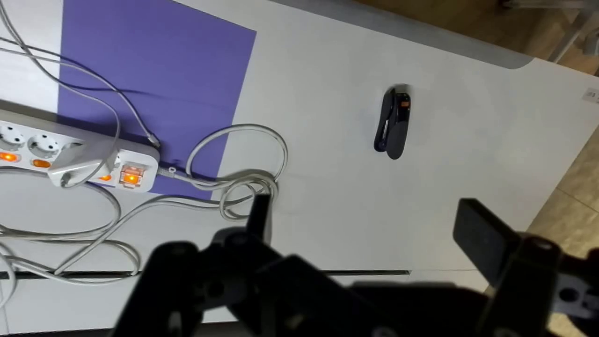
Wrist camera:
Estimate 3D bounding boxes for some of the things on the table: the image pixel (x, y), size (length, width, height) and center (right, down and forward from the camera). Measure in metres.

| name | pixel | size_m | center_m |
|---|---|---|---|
| black stapler | [391, 133] | [0.129, 0.037, 0.055] | [0.176, -0.090, 0.655] |

